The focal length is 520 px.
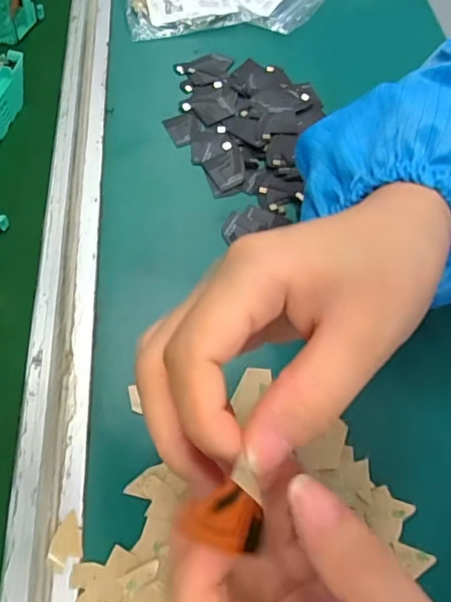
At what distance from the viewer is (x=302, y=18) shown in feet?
1.490

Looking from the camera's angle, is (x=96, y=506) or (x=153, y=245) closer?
(x=96, y=506)

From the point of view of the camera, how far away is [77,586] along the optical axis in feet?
0.876

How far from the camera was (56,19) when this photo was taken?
1.757ft

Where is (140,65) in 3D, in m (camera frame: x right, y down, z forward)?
(-0.070, -0.198, 0.407)

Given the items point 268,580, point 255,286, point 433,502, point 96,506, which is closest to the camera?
point 255,286

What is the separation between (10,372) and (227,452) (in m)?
0.205

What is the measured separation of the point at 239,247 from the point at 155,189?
0.206 meters

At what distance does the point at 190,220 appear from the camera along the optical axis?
1.180 ft

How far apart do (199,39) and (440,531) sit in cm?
38.5

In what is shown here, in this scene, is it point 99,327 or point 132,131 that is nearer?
point 99,327

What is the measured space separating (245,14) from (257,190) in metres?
0.188

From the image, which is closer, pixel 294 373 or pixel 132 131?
pixel 294 373

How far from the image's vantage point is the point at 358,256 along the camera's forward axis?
181mm

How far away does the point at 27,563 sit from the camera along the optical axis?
267mm

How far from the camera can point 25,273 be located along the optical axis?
13.49 inches

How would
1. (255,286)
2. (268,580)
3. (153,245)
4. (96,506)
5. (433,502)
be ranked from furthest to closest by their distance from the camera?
(153,245), (433,502), (96,506), (268,580), (255,286)

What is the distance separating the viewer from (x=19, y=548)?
26.9 cm

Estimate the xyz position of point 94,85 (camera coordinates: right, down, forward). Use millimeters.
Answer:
(-109, -181, 405)

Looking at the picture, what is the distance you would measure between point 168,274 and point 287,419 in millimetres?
187

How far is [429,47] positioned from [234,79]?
0.274m

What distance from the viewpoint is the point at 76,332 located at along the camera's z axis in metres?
0.315

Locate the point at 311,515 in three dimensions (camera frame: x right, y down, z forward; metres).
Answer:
(0.023, 0.061, 0.174)
